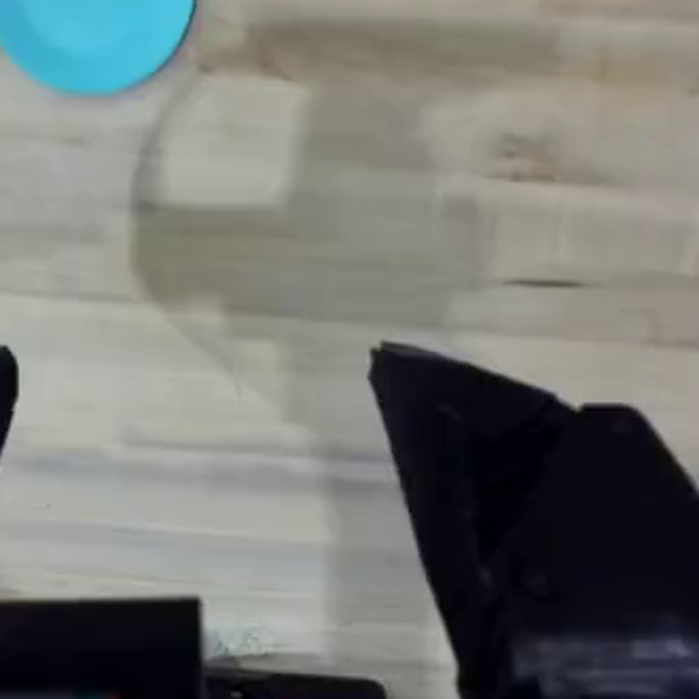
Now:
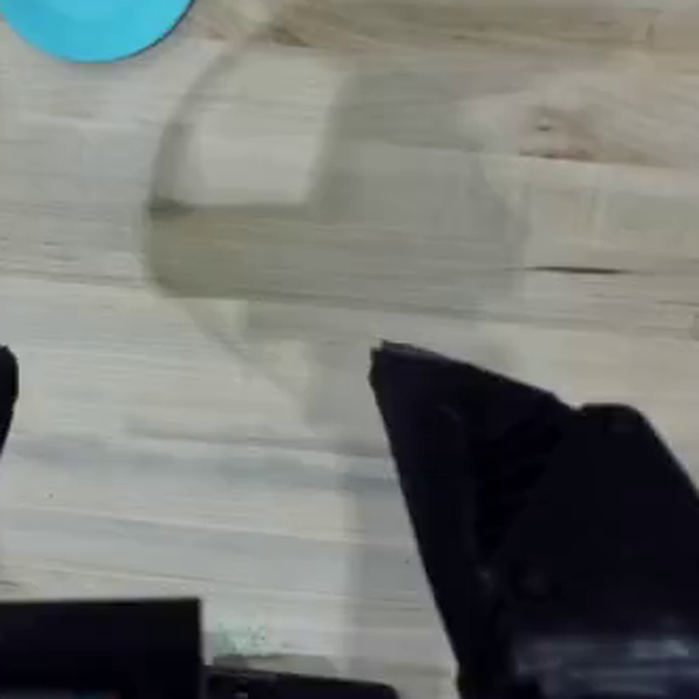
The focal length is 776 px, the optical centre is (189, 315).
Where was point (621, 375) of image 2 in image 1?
[590, 381]
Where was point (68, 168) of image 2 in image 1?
[64, 192]
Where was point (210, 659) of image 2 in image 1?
[208, 659]
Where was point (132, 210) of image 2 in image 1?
[123, 233]
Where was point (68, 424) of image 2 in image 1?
[64, 437]
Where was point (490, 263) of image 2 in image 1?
[462, 279]
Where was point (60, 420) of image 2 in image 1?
[55, 430]
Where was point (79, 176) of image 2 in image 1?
[74, 200]
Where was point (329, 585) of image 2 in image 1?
[315, 588]
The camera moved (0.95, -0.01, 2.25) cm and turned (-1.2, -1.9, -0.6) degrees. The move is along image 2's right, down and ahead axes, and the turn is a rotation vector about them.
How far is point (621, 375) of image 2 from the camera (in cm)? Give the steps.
Match in image 1: (590, 381)
Lens distortion: small
Without the rotation = (590, 381) rotated by (1.2, 1.9, 0.6) degrees = (622, 370)
Shift in y = 370 − 375 = -5 px, too small to triangulate
Depth by eye ≈ 43.3 cm
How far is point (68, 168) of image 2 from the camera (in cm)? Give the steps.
Match in image 1: (64, 192)
Lens distortion: small
Without the rotation = (64, 192) rotated by (1.2, 1.9, 0.6) degrees = (91, 175)
Shift in x = 91 − 68 = 23 px
Pixels from centre = 91 − 189 = -98 px
Depth = (focal length × move right − pixels from centre × move ahead) / shift = (776 × 0.95 − (-98) × 2.25) / 23 = (737.2 − (-220.5)) / 23 = 957.7 / 23 = 41.6 cm
